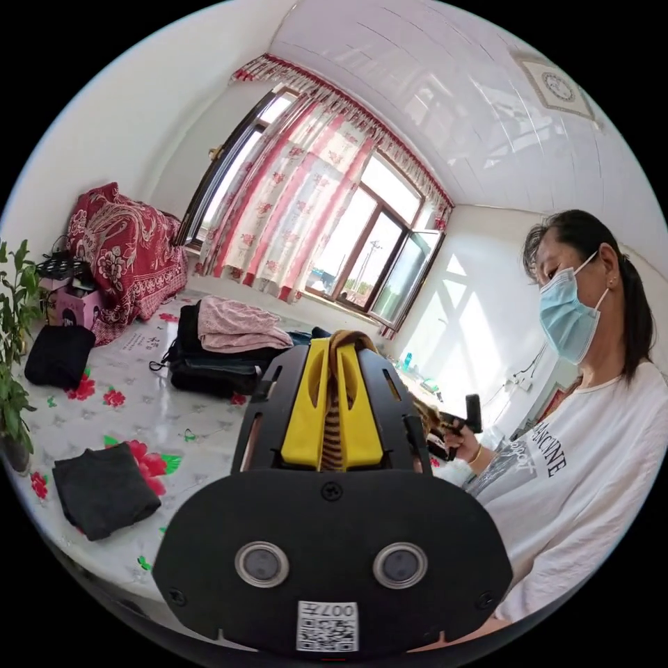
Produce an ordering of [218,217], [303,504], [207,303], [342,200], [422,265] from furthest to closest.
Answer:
[422,265], [342,200], [218,217], [207,303], [303,504]

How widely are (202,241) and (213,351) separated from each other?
1.90 m

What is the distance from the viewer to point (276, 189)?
5.316ft

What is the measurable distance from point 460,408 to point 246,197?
348.8cm

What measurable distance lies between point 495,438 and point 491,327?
1.39m

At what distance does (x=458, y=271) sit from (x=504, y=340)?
1248 mm

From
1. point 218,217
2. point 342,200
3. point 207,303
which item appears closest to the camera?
point 207,303

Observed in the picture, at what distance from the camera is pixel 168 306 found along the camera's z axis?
1.22 meters

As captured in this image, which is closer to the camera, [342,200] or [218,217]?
[218,217]

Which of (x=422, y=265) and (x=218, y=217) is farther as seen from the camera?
(x=422, y=265)

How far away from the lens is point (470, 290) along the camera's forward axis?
233.4 cm

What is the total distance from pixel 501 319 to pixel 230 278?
323.0 centimetres

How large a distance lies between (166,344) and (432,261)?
3.41 metres

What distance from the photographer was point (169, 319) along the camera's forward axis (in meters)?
1.09

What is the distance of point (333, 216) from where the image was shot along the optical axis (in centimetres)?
205.0

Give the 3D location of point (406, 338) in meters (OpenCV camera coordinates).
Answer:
(1.159, -0.014, 3.086)

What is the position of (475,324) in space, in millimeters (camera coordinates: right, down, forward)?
(1885, -198, 2231)

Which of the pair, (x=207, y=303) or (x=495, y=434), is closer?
(x=207, y=303)

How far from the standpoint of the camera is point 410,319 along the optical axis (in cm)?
307.8

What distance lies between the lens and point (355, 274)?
2.86m

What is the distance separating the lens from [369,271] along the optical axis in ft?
9.71

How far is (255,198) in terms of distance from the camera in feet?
5.13

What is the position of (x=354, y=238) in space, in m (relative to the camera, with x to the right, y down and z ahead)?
(0.270, -1.434, 2.555)
